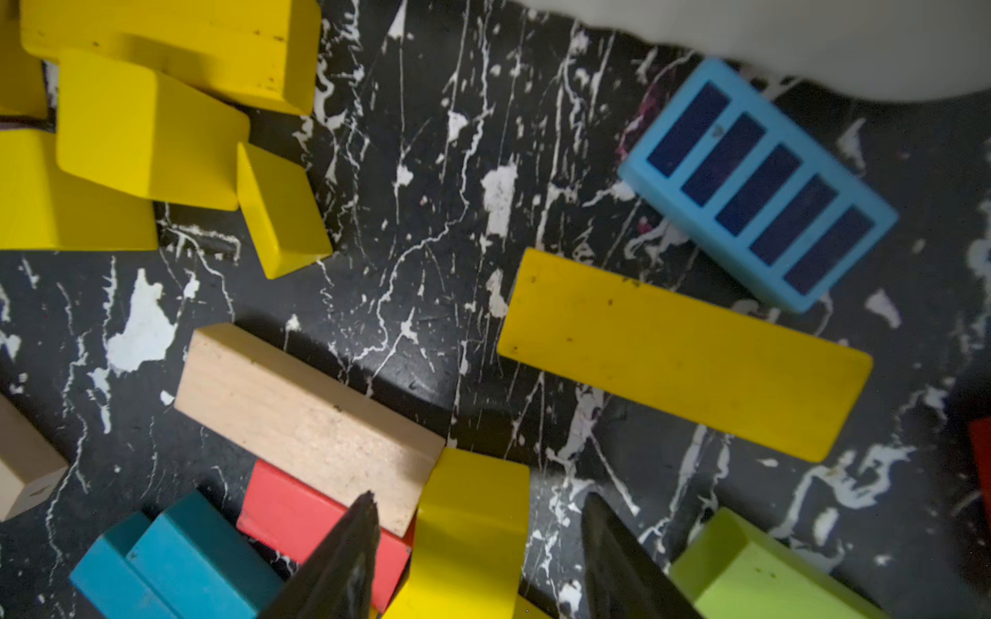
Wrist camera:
Please report the offset of the long yellow bar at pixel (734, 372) from the fingertips as a signed x, y, z triple in millimeters along the camera axes x right, y down, z forward.
(66, -36, -5)
